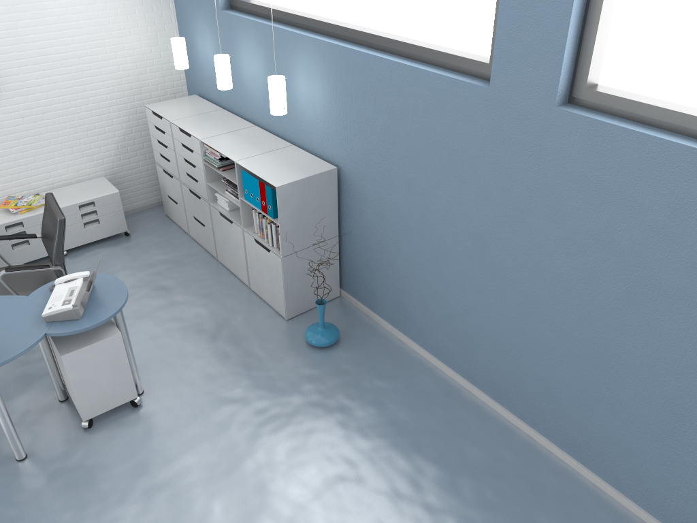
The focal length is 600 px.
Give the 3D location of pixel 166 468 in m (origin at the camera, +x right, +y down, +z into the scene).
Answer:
(-1.07, 1.21, 3.54)

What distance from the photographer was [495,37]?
2.96 m

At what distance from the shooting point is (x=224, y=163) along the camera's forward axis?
15.7 feet

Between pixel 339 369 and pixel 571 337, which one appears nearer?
pixel 571 337

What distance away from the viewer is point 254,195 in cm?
445

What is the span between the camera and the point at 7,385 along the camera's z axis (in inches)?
163

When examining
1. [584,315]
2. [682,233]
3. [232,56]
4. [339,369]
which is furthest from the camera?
[232,56]

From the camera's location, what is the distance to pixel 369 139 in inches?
158

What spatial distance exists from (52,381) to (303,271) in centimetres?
186

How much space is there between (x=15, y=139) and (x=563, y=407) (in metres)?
4.94

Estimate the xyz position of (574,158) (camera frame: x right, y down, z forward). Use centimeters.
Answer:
(106, -48, 284)

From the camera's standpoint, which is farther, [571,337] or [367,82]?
[367,82]

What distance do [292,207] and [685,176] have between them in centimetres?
253

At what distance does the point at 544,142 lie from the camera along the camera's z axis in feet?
9.65

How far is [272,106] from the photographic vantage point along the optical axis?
4.26 metres

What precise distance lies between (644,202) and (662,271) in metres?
0.32

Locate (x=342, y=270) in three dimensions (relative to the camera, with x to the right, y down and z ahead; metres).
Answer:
(-0.05, 0.07, 4.88)

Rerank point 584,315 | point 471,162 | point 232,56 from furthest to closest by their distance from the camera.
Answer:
1. point 232,56
2. point 471,162
3. point 584,315

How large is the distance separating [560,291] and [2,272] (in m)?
3.58

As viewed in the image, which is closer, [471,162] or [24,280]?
[471,162]

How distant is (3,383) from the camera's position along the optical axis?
13.6ft

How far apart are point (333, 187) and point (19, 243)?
9.52 feet

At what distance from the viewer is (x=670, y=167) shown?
2.49m
